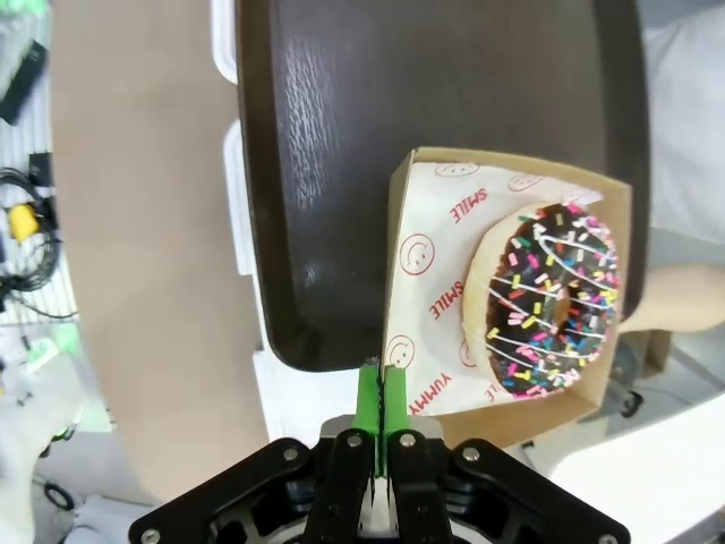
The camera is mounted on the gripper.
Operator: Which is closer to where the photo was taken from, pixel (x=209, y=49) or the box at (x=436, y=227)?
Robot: the box at (x=436, y=227)
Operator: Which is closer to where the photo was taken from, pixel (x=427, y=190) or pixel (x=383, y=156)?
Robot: pixel (x=427, y=190)
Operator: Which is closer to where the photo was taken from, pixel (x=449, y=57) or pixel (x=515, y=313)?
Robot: pixel (x=515, y=313)
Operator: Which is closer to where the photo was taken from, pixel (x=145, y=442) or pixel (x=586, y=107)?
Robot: pixel (x=586, y=107)
